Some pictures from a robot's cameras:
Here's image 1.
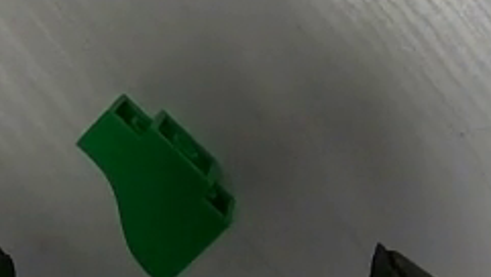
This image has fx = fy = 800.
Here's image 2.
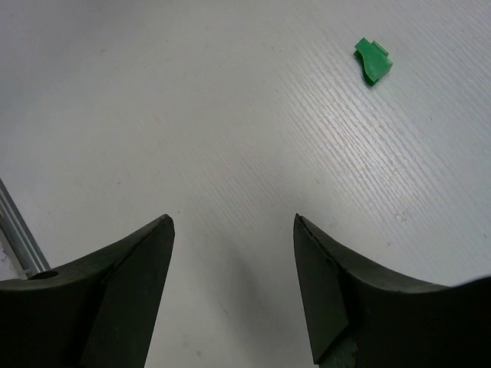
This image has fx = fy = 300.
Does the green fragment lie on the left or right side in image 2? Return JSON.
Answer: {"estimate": "right"}
